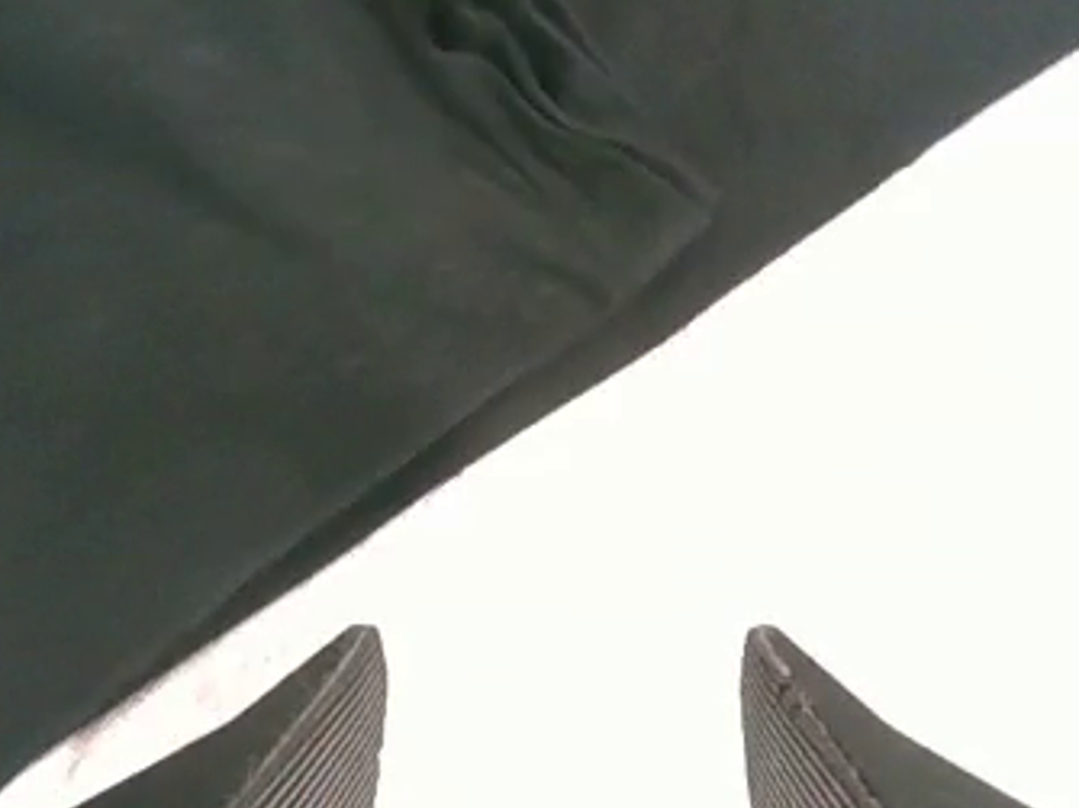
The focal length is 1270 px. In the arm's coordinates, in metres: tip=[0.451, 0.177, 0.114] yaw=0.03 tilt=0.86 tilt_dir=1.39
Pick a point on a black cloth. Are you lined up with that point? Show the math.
Black cloth: pixel (114, 136)
Going straight down, the gripper lands at: (442, 568)
Offset right in the picture ~ -0.061 m
Offset up in the picture ~ 0.080 m
Picture right, in the arm's axes = (cos(yaw), sin(yaw)) = (cos(0.03), sin(0.03)) = (1.000, 0.030)
Picture up, in the arm's axes = (-sin(yaw), cos(yaw)) = (-0.030, 1.000)
Move = offset right * picture right + offset up * picture up = -0.061 * (1.000, 0.030) + 0.080 * (-0.030, 1.000) = (-0.063, 0.078) m
Target = tip + move = (0.451, 0.177) + (-0.063, 0.078) = (0.388, 0.255) m
Length of the move = sqrt((-0.063)**2 + 0.078**2) = 0.100 m
Lined up (within 0.02 m)? 0.100 >= 0.02, so no
